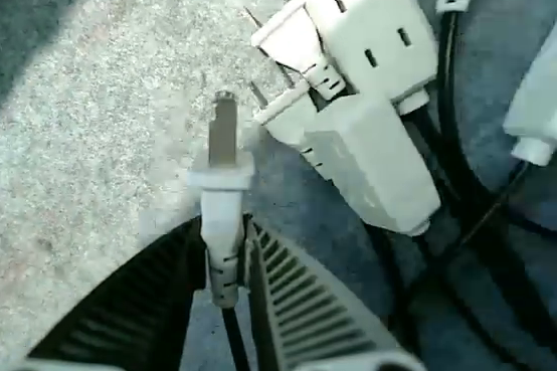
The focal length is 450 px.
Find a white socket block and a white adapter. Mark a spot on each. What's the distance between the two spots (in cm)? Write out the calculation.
White socket block: at (366, 150), depth ~ 14.2 cm
White adapter: at (366, 13), depth ~ 14.6 cm
Difference across the image ~ 4.4 cm
Depth difference = 14.6 - 14.2 = 0.4 cm
Distance = sqrt(difference across the image**2 + depth difference**2) = sqrt(4.4**2 + 0.4**2) = 4.4 cm
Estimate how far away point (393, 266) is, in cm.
17.9
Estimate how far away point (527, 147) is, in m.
0.140
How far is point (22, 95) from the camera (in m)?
0.192
